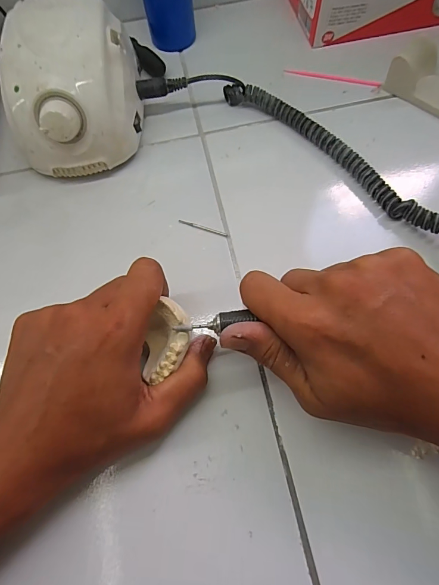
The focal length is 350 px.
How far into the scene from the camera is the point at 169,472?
0.229 meters

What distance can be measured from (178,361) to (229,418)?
0.171 ft

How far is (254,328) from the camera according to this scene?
204mm

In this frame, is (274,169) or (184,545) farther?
(274,169)

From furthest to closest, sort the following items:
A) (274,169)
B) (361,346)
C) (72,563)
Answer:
1. (274,169)
2. (72,563)
3. (361,346)

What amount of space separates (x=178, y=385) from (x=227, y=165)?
0.659ft

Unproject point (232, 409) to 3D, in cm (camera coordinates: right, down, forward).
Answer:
(0.8, 7.9, 24.0)

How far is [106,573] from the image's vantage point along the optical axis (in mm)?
214

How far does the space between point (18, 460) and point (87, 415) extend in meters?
0.041

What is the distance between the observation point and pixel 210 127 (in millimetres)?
332

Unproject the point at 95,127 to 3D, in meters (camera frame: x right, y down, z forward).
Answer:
(-0.101, -0.135, 0.282)

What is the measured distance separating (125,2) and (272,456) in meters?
0.480

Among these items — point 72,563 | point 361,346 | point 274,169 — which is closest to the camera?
point 361,346

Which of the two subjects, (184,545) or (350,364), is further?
(184,545)

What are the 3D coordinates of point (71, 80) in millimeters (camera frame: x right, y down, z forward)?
(-113, -163, 265)

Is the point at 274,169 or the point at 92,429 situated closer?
the point at 92,429

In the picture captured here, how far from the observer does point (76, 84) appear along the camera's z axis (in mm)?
266

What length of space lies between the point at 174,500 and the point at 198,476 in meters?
0.020

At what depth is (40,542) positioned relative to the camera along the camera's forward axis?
0.215 metres

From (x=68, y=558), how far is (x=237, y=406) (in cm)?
13.4

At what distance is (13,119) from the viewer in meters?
0.280

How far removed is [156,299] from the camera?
22.1cm

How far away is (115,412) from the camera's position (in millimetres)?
200
